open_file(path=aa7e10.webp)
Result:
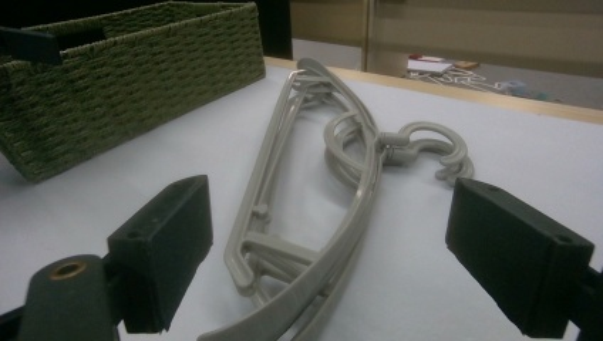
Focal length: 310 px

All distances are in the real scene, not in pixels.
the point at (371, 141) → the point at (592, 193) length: 185 millimeters.
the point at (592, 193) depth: 252 millimeters.
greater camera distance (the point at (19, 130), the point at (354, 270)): The point at (19, 130).
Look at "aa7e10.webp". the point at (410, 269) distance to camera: 213 millimeters.
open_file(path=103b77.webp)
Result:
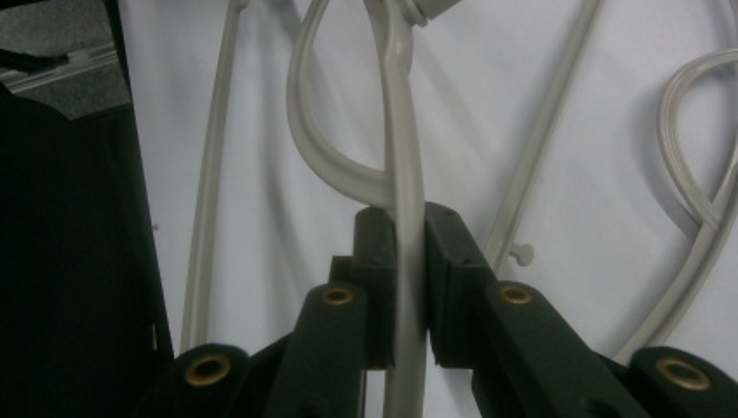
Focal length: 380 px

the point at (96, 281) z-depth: 214 millimeters.
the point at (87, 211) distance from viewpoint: 237 millimeters.
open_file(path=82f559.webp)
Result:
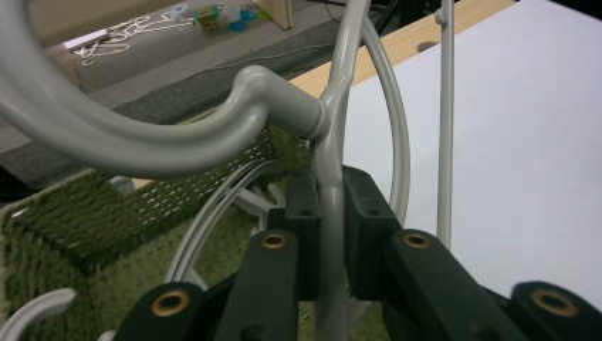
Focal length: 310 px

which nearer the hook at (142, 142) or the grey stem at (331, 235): The hook.
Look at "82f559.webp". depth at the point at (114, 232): 339 millimeters.
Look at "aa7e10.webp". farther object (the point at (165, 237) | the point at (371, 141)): The point at (371, 141).
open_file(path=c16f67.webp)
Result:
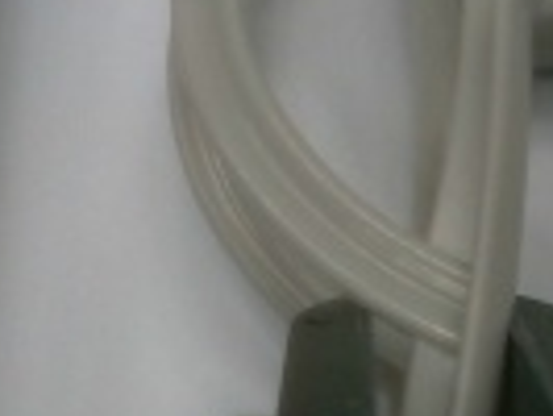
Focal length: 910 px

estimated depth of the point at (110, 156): 159 millimeters.
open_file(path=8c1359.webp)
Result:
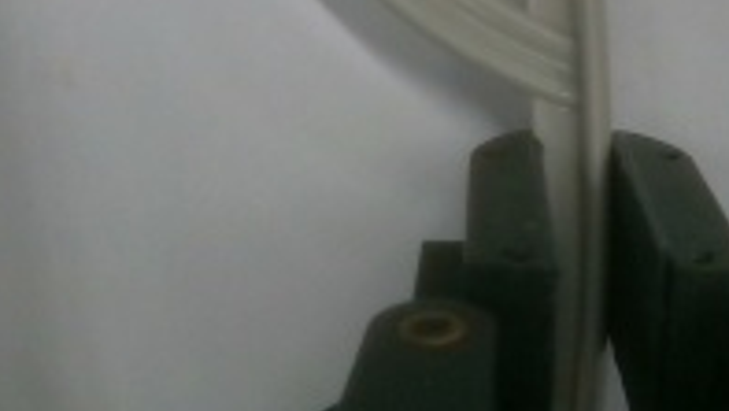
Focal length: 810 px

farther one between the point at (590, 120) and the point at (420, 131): The point at (420, 131).
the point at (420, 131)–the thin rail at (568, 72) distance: 26 millimeters.
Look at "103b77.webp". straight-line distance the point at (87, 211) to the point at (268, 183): 130 millimeters.
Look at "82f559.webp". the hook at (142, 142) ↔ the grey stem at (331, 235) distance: 57 millimeters.
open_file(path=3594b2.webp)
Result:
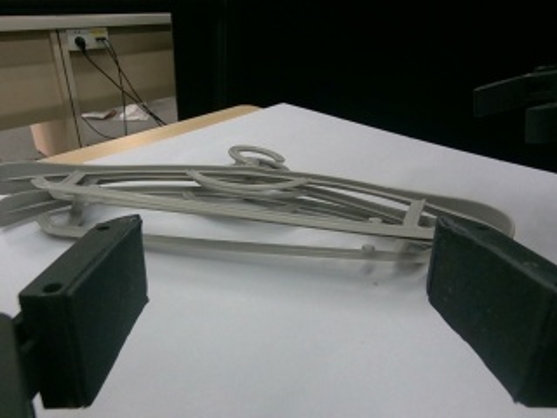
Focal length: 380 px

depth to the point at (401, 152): 534 millimeters.
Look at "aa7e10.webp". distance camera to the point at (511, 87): 1844 millimeters.
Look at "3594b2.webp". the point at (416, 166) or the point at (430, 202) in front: The point at (430, 202).
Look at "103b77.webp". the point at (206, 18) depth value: 260 millimeters.
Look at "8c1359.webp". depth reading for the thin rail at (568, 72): 89 millimeters.
